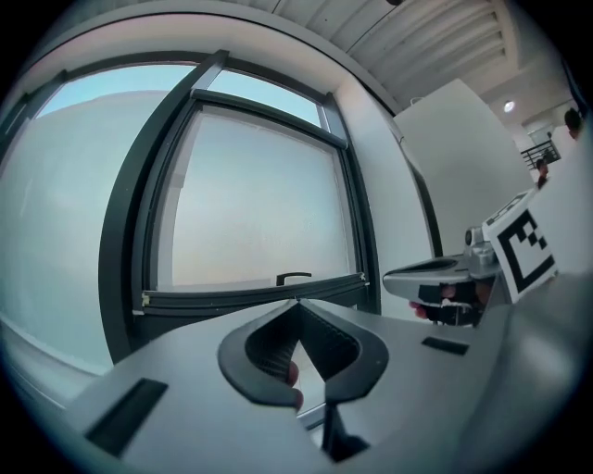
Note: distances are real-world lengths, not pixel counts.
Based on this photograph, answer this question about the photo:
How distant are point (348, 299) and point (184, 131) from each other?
3.041ft

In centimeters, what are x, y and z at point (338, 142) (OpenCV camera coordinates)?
(24.5, -53.8, 70.7)

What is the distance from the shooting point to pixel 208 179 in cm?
42.6

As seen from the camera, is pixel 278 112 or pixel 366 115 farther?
pixel 366 115

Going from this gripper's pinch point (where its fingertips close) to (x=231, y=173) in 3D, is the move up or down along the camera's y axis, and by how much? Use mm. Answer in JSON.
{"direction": "up", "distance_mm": 283}

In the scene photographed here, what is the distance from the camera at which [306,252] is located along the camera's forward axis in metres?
0.563

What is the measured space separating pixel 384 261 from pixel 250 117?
918 millimetres

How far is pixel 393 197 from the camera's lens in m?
0.558

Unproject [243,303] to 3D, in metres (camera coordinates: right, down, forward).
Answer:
(-0.147, 0.191, 0.351)

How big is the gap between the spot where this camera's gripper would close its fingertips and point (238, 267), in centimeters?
37.3

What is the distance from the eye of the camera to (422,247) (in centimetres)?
44.0

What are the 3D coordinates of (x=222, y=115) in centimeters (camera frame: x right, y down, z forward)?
(-33.6, -54.6, 47.8)

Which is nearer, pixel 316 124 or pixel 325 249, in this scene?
pixel 325 249

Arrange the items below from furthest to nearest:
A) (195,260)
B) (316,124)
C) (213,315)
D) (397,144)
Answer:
1. (316,124)
2. (397,144)
3. (195,260)
4. (213,315)

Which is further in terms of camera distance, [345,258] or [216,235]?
[345,258]

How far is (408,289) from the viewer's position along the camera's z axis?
10.7cm

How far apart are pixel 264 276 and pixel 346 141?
0.875 m

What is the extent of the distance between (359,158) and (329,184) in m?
0.259

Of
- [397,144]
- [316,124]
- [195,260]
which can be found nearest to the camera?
[195,260]

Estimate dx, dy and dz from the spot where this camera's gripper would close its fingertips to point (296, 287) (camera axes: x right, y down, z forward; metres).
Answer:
(-0.006, 0.125, 0.342)

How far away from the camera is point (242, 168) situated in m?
0.500

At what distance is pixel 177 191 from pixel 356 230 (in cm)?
74.4

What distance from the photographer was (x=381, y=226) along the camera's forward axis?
614 millimetres

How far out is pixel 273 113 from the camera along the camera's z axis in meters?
0.509

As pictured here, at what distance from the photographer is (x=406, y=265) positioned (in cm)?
49.5

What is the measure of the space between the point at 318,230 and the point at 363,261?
10.19 inches

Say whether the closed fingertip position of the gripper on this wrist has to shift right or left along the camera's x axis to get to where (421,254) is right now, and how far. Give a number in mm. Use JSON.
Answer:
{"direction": "right", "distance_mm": 483}
